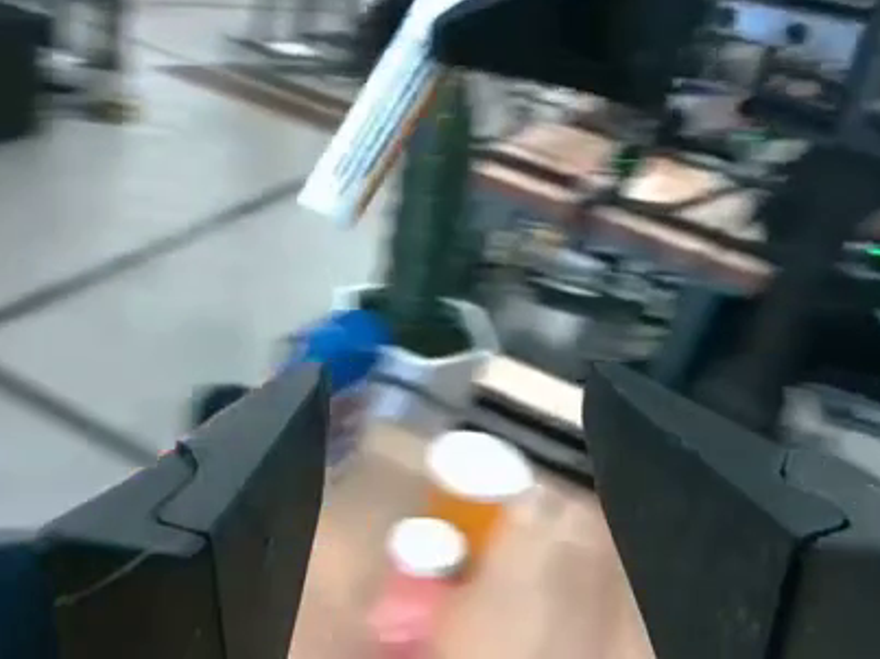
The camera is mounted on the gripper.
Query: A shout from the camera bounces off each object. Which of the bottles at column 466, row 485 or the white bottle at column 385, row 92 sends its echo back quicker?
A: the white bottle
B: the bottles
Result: A: the white bottle
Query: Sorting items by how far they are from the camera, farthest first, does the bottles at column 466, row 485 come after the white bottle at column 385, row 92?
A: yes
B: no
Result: B: no
